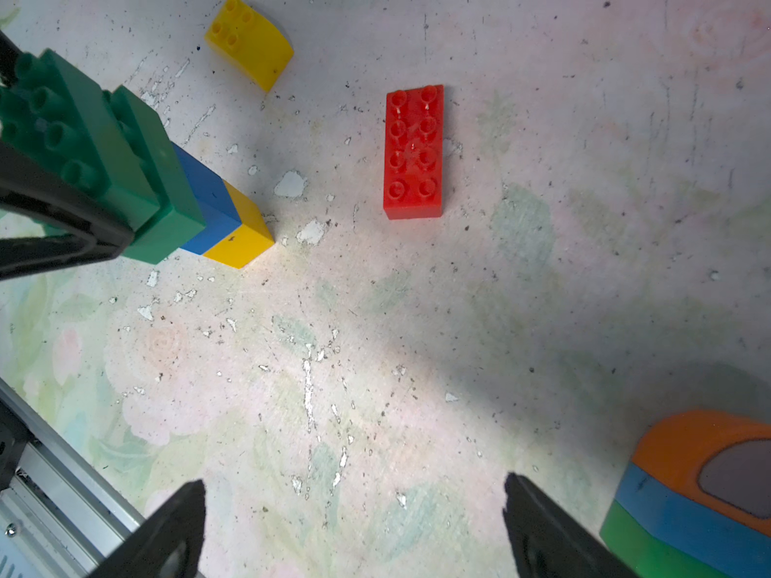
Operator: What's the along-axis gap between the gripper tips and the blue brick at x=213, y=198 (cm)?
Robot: 11.1 cm
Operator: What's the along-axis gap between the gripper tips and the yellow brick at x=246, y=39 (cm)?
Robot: 20.2 cm
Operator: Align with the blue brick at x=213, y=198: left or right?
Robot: left
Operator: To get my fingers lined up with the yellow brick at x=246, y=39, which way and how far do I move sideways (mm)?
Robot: left 68 mm
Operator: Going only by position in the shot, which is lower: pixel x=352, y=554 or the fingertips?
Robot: pixel x=352, y=554
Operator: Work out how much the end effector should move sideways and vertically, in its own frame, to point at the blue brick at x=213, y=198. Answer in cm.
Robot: left 6.9 cm, up 5.7 cm
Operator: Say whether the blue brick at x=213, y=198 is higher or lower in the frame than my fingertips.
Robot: higher
